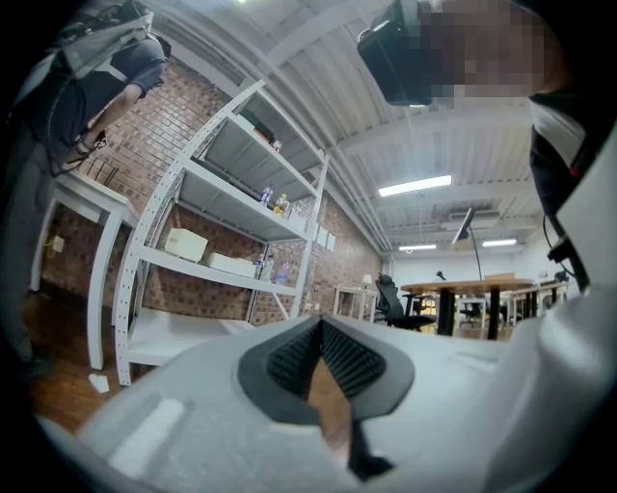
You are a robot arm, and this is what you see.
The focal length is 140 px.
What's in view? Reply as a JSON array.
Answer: ["gripper jaws", "metal shelving unit", "brick wall", "bottles", "white box", "office chair", "wooden-topped table", "ceiling lights", "people", "headset"]
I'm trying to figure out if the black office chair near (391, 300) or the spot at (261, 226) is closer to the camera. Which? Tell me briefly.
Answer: The spot at (261, 226), it seems.
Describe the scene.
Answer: A wide fisheye view shows a workshop or office with a brick wall, a ribbed white ceiling and bright strip lights. A mostly empty shelving unit stands on the left, with tables and an office chair further back. Two people are partly visible at the edges, and dark gripper jaws are in the foreground.
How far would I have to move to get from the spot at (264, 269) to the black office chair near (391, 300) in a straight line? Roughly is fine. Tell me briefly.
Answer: 162 cm or so.
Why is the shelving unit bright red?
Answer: It isn't red; it's white or light grey.
